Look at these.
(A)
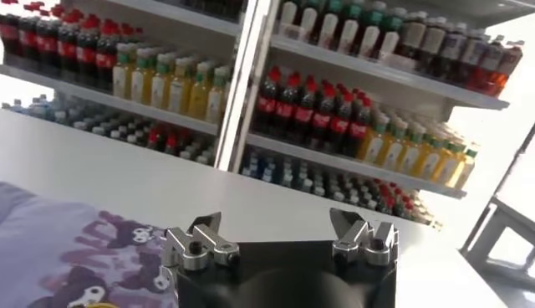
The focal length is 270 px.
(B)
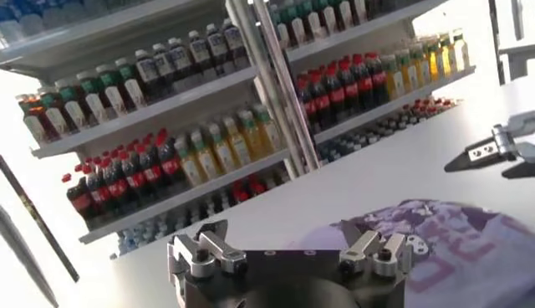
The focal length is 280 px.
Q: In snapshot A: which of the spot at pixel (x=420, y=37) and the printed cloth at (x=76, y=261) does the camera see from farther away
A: The spot at pixel (x=420, y=37), it's more distant.
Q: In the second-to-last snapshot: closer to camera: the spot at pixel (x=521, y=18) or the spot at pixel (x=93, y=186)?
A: The spot at pixel (x=93, y=186) sits closer.
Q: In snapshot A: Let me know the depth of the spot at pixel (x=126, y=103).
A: Approximately 1016 mm.
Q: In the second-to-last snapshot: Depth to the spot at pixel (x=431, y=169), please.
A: Approximately 1044 mm.
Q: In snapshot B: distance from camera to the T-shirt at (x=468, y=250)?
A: Its depth is about 245 mm.
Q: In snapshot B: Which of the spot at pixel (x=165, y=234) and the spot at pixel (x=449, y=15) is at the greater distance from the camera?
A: The spot at pixel (x=449, y=15) is more distant.
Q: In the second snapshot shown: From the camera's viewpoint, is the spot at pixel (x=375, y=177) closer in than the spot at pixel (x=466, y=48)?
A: yes
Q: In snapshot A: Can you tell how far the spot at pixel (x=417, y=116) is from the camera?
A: The camera is 1220 mm from the spot at pixel (x=417, y=116).
